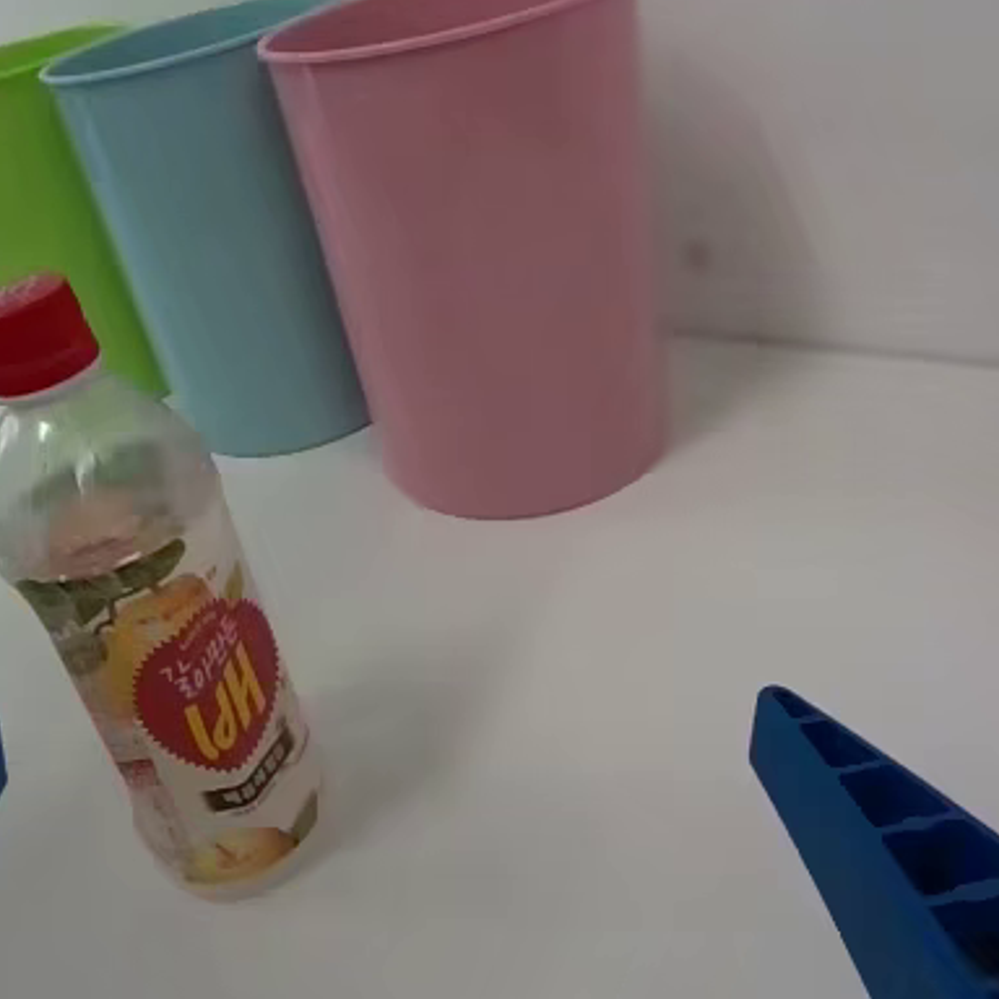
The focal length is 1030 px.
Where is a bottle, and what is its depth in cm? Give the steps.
Pixel: (149, 628)
Edge pixels: (37, 617), (238, 546)
Size in the image = √((238 − 37)² + (617 − 546)²) = 213 px
Physical size ≈ 5.9 cm
Depth = focal length × physical size / size in the image = 1030 × 5.9 / 213 = 28.5 cm
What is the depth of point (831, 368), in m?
0.539
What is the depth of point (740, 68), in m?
0.496
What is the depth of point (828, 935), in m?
0.286
